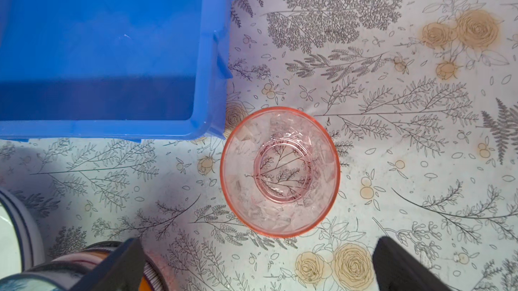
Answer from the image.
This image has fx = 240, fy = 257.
How far sideways must you move the gripper to be aligned with the blue plastic bin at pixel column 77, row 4, in inches? A rough figure will do. Reply in plain English.
=> 10 inches to the left, more or less.
would 5.8 inches of forward travel leave the gripper short of the blue plastic bin
=> yes
Does the hand have to go higher or lower in its camera image to point at the blue plastic bin? Reply in plain English.
=> Up, in the image.
